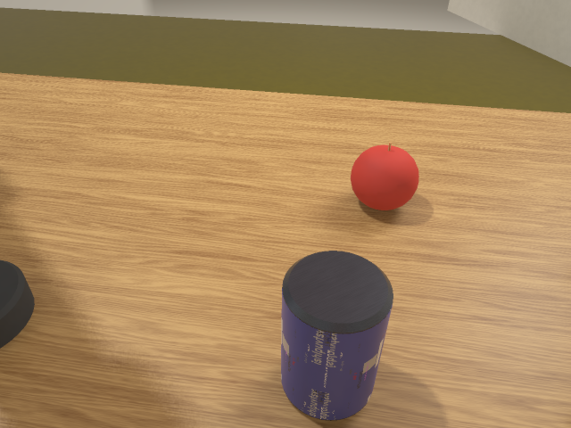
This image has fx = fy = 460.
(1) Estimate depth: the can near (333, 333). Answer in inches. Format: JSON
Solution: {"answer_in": 11.0}
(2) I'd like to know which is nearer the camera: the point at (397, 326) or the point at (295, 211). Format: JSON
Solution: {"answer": "point at (397, 326)"}
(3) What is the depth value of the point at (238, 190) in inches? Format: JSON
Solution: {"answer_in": 23.0}
